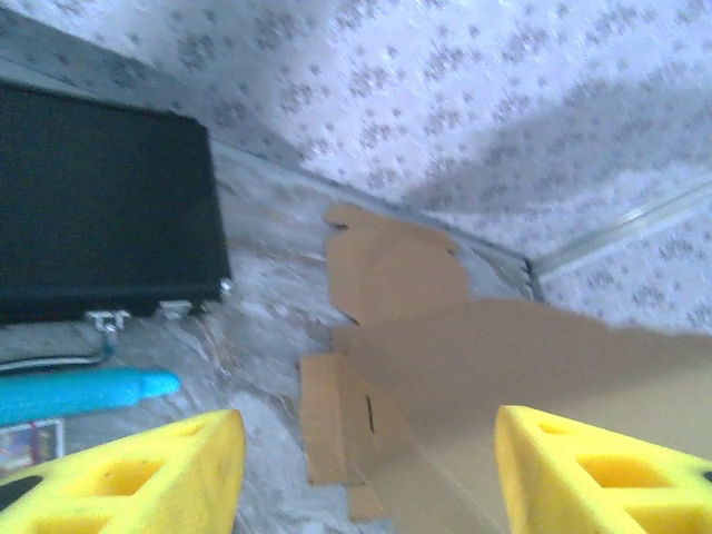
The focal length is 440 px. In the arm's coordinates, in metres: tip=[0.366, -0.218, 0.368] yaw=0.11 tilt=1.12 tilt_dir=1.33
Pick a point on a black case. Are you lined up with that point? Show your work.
Black case: at (101, 213)
Going straight down, the gripper lands at: (105, 504)
Error right in the image ≈ -0.074 m
Error up in the image ≈ 0.211 m
Image right, in the arm's axes = (cos(yaw), sin(yaw)) = (cos(0.11), sin(0.11)) = (0.994, 0.110)
Image up, in the arm's axes = (-sin(yaw), cos(yaw)) = (-0.110, 0.994)
Move = error right · image right + error up · image up = -0.074 · (0.994, 0.110) + 0.211 · (-0.110, 0.994) = (-0.097, 0.202) m
Target = tip + move = (0.366, -0.218) + (-0.097, 0.202) = (0.269, -0.016) m
Distance to move = √((-0.097)² + 0.202²) = 0.224 m
Lined up (within 0.02 m)? 0.224 ≥ 0.02, so no
